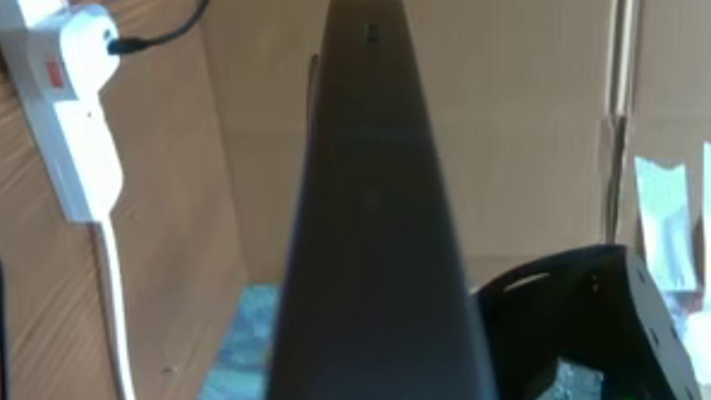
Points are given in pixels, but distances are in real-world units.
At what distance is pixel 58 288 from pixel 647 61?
59.5 centimetres

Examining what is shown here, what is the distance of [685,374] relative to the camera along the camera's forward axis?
24.1 centimetres

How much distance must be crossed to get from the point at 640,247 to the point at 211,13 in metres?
0.542

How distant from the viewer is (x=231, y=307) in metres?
0.906

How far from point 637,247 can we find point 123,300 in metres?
0.576

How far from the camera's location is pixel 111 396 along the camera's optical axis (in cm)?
60.5

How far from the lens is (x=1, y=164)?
1.530 feet

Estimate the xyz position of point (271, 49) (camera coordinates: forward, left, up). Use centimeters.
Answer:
(83.0, 9.1, 16.1)

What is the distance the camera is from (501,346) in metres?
0.243

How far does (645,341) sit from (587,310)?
1.8 centimetres

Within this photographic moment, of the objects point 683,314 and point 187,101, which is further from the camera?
point 683,314

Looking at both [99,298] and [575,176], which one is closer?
[99,298]

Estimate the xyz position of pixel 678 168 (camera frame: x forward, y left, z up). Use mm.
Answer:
(844, -342, 33)

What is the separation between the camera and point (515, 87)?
32.15 inches

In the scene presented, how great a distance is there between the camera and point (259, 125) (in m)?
0.878

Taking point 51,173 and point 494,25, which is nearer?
point 51,173

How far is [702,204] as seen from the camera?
86.2cm

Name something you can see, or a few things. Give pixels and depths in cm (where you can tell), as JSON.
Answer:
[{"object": "strip", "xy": [77, 154], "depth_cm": 51.5}, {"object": "phone", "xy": [369, 255]}]
